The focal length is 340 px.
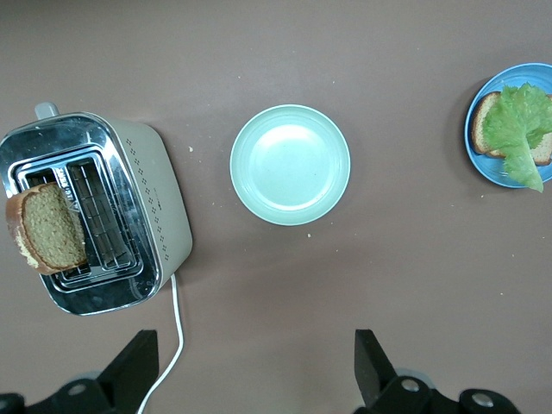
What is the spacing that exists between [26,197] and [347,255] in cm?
47.6

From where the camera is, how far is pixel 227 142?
0.566 m

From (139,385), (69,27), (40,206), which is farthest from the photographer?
(69,27)

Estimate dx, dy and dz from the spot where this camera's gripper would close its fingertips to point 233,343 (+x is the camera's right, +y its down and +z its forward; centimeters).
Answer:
(-7.6, 19.0, 46.7)

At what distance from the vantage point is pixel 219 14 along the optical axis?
530mm

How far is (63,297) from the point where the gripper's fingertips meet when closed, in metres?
0.371

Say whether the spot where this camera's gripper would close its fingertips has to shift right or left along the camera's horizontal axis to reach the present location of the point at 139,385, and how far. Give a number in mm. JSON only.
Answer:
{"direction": "left", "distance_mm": 45}

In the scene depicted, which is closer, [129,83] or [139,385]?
[139,385]

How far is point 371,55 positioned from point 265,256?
0.383 meters

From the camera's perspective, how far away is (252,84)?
55.0 cm

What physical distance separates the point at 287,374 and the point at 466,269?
0.389 metres

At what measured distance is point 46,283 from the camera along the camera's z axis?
1.364 feet

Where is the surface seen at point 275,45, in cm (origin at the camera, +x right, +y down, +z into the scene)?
(-0.5, -26.8, 53.9)

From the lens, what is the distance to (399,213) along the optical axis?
589 millimetres

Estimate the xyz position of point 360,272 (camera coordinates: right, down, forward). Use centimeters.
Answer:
(14.9, 11.3, 60.7)

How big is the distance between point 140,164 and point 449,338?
0.622 meters

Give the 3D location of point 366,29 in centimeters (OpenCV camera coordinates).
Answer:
(14.3, -29.2, 53.6)

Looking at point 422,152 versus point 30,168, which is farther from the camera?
point 422,152

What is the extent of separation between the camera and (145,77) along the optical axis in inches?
21.51

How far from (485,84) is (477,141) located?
97 mm

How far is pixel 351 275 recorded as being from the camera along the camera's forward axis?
60.8 centimetres

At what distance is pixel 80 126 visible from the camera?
384 millimetres

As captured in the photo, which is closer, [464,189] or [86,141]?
[86,141]

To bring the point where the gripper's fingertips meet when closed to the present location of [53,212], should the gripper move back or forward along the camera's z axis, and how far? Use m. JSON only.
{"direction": "forward", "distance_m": 0.233}

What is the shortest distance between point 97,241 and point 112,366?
1.121 feet

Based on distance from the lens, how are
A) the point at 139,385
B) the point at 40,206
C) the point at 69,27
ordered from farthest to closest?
the point at 69,27 → the point at 40,206 → the point at 139,385

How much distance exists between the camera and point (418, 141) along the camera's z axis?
568 mm
